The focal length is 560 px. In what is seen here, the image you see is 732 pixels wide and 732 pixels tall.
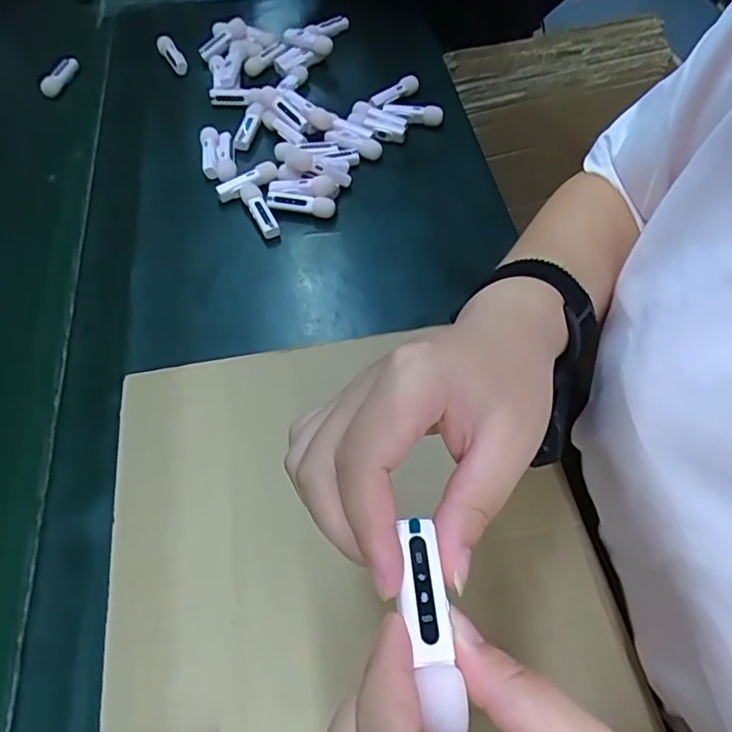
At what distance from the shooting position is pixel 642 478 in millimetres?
254

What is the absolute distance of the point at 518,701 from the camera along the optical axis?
6.53 inches

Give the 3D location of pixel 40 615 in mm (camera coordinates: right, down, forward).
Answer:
(-207, 158, 361)

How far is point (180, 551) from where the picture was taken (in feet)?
1.190

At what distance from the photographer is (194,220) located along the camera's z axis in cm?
54.2

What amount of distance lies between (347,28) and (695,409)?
658 millimetres

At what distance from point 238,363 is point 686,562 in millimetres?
309

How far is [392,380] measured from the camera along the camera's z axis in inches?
7.77

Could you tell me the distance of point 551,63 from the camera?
0.709m

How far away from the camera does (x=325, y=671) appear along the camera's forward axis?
334mm

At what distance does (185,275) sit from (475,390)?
36.9cm

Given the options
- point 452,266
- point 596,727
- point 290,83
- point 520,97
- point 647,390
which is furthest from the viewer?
point 520,97

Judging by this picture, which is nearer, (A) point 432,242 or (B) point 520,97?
(A) point 432,242

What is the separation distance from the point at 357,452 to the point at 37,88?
68.7 cm

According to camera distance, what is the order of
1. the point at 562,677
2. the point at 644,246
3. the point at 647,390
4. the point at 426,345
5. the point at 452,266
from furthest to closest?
the point at 452,266
the point at 562,677
the point at 644,246
the point at 647,390
the point at 426,345

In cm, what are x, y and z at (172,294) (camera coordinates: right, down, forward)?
(-16.9, -6.2, 48.7)

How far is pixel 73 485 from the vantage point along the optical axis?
402 mm

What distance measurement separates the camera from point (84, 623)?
1.171 feet

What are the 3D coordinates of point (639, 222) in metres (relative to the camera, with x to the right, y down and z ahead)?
(0.162, -0.085, 0.333)

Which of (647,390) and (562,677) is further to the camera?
(562,677)

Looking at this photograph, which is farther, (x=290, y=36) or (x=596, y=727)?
(x=290, y=36)

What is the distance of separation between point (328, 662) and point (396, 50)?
72.8 centimetres
